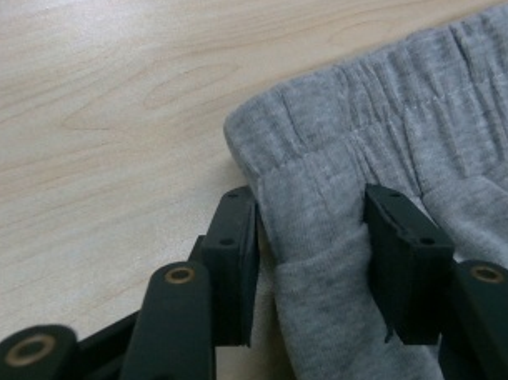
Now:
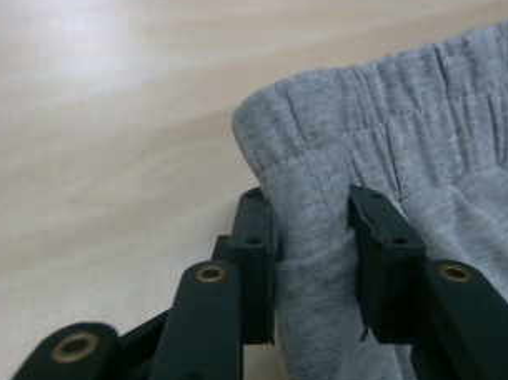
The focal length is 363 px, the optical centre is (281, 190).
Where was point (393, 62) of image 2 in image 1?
moved
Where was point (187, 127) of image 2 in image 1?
[198, 37]
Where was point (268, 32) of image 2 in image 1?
out of view
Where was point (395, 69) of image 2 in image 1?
moved
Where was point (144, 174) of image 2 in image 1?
[148, 92]
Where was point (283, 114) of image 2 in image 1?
moved
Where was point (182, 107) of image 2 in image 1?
[192, 14]
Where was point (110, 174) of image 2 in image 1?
[108, 91]
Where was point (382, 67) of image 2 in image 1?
moved
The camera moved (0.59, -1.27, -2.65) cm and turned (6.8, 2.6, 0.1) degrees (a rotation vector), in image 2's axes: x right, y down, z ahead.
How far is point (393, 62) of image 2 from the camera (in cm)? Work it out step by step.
Match in image 1: it moved, so can't triangulate
Estimated depth ≈ 14.6 cm
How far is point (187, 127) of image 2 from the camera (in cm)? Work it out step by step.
Match in image 1: (198, 37)
Lens distortion: small
Corrected for the turn = (198, 37) rotated by (-6.8, -2.6, -0.1) degrees = (184, 84)
Parallax in y = 84 - 127 = -43 px
Pixels from centre = 84 - 190 = -106 px
Depth = (focal length · move down - pixels from centre · move ahead) / parallax = (363 · (-1.27) - (-106) · (-2.65)) / (-43) = (-461.01 - 280.9) / (-43) = -741.91 / (-43) = 17.3 cm
